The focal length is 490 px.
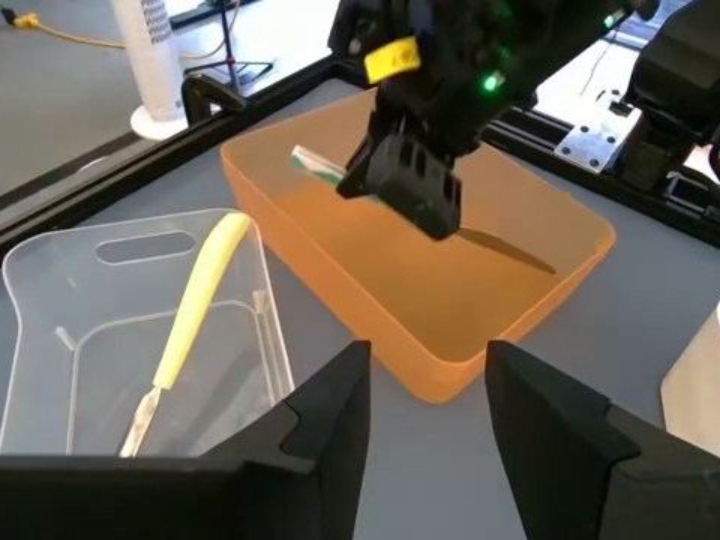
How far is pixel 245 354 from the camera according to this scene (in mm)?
335

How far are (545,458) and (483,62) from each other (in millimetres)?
201

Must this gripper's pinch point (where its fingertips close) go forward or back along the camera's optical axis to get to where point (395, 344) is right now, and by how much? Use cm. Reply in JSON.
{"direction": "forward", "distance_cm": 19.1}

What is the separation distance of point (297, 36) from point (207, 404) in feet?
8.599

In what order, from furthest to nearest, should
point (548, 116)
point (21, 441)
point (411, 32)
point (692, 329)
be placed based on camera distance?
point (548, 116), point (692, 329), point (21, 441), point (411, 32)

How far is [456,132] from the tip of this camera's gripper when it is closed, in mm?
184

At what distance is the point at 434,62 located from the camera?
234mm

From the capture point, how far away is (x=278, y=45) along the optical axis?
2.489 meters

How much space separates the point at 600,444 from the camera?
6.0 centimetres

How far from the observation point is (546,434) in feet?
0.243

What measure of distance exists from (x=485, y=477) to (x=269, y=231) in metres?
0.233

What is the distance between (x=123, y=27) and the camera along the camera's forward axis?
1709 mm

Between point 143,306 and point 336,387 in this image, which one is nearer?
point 336,387

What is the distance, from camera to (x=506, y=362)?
0.298ft

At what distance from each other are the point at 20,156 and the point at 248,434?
87.12 inches

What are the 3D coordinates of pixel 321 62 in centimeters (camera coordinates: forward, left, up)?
(57.8, 4.5, 24.6)

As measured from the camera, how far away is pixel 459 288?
38.1cm

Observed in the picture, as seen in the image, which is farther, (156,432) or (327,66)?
(327,66)

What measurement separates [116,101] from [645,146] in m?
2.218

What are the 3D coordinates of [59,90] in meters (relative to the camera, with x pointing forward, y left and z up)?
(2.152, 1.300, 0.776)

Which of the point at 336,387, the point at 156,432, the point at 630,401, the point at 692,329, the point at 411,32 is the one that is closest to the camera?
the point at 336,387

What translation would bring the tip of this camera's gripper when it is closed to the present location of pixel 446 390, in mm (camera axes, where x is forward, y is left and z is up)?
(193, -39, -56)

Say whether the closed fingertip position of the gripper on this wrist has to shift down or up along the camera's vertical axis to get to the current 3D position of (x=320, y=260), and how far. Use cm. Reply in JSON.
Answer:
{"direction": "up", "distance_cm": 2.7}

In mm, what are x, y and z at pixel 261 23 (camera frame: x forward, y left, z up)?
(2651, 529, 1334)

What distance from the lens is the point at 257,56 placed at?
240.3 cm

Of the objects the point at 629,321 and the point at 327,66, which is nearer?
the point at 629,321

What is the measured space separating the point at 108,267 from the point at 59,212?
0.129 m
